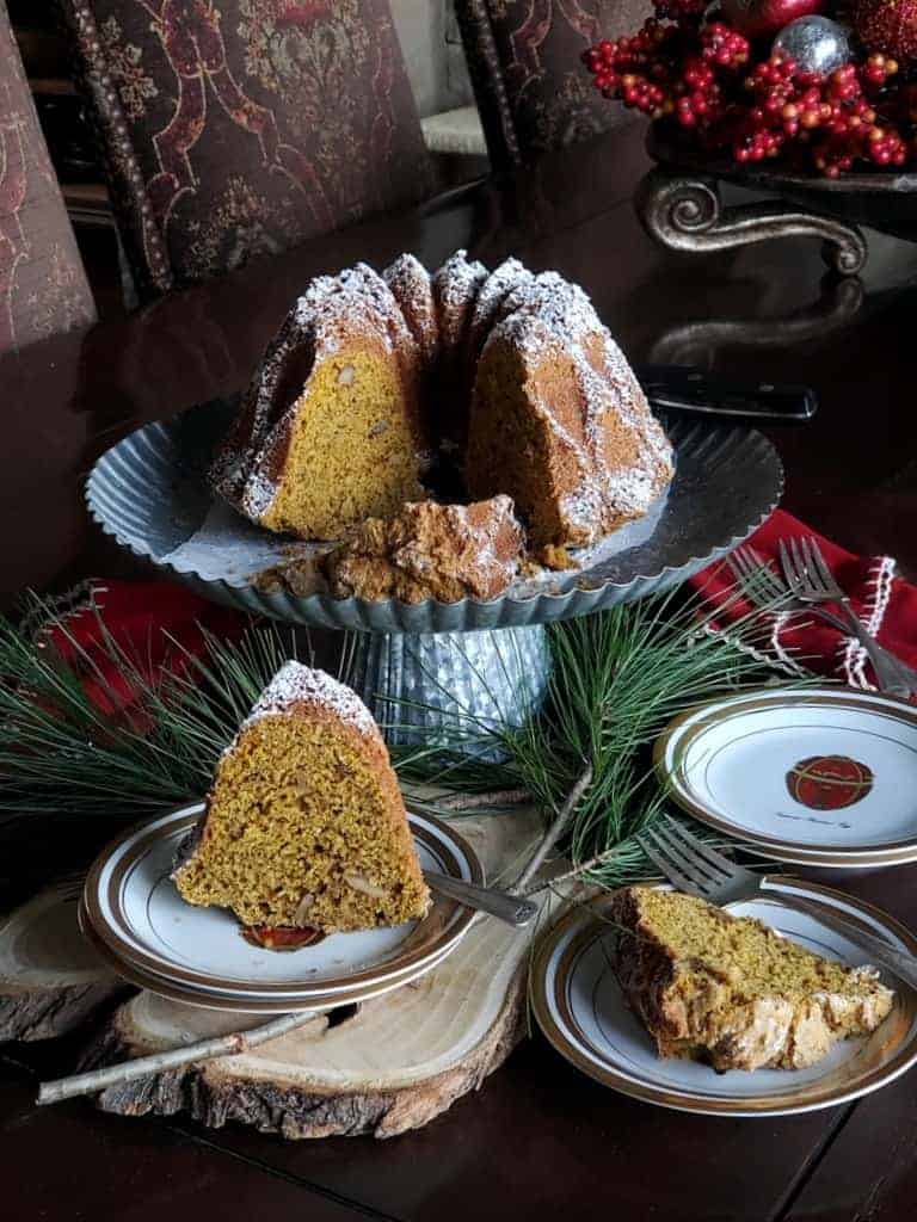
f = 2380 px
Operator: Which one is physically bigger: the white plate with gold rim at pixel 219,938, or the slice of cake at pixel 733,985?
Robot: The white plate with gold rim.
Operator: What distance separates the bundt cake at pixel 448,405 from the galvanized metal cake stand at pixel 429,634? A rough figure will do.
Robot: 0.18 m.
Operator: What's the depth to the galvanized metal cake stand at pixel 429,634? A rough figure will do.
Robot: 1.22 m.
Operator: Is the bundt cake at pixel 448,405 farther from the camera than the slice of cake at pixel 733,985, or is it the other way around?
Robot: The bundt cake.
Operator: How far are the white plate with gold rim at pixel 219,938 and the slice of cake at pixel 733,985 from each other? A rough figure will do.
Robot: 0.23 m.
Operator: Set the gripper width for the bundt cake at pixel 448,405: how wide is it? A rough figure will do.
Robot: 0.22 m.
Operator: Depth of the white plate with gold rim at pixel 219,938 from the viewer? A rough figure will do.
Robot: 1.05 m.
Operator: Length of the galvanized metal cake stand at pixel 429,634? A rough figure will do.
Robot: 0.33 m.
